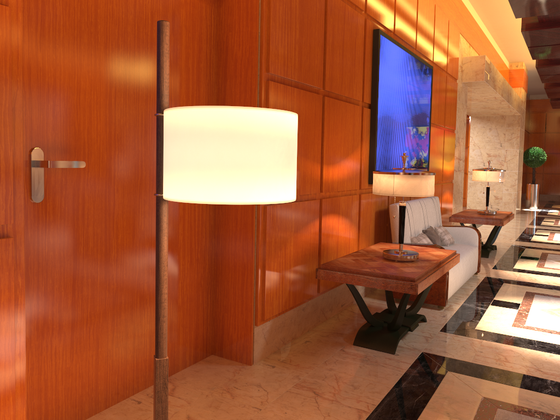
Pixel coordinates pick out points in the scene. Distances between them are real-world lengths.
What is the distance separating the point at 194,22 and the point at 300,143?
1.08m

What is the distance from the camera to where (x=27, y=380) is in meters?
2.18

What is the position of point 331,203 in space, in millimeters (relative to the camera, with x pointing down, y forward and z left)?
(102, 3944, -416)

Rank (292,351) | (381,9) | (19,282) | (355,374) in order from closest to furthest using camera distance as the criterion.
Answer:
1. (19,282)
2. (355,374)
3. (292,351)
4. (381,9)

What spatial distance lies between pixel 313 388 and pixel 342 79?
2402 mm

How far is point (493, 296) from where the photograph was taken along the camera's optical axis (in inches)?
195

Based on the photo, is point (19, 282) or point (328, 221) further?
point (328, 221)

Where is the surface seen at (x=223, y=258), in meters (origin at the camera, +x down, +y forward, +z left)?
(0.45, 3.23, 0.37)

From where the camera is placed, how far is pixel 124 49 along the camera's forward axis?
8.39ft

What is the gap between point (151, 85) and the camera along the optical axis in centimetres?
273

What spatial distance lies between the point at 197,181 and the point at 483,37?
10188mm

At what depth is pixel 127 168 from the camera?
2609mm

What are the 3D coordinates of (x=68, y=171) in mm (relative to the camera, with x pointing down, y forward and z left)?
(-91, 2306, 1008)

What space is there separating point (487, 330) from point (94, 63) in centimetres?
348

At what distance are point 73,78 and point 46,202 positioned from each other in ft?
1.96

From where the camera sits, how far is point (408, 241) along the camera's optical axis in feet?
15.7

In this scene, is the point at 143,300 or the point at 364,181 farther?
the point at 364,181

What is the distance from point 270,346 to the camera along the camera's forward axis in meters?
3.34

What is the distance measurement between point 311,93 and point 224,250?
4.31 ft

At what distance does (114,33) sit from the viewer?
2491 mm

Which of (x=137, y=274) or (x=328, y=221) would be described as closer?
(x=137, y=274)

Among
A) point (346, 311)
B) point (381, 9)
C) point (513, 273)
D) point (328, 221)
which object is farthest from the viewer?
point (513, 273)

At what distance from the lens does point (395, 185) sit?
3.46 metres
